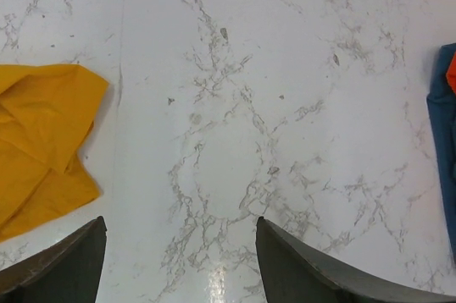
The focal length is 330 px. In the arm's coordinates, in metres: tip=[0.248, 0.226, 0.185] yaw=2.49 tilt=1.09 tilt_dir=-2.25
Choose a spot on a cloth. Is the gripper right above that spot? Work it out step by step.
Cloth: at (2, 130)
Spot straight below the gripper: (175, 243)
Offset right in the image ≈ -0.165 m
Offset up in the image ≈ 0.106 m
Image right, in the arm's axes = (cos(yaw), sin(yaw)) = (cos(2.49), sin(2.49)) = (-0.795, 0.606)
Image up, in the arm's axes = (-sin(yaw), cos(yaw)) = (-0.606, -0.795)
Move = offset right * image right + offset up * image up = -0.165 * (-0.795, 0.606) + 0.106 * (-0.606, -0.795) = (0.067, -0.184) m
Goal = tip + move = (0.248, 0.226) + (0.067, -0.184) = (0.315, 0.042) m
Distance to move = sqrt(0.067^2 + (-0.184)^2) = 0.196 m
Lined up (within 0.02 m)? 0.196 >= 0.02, so no
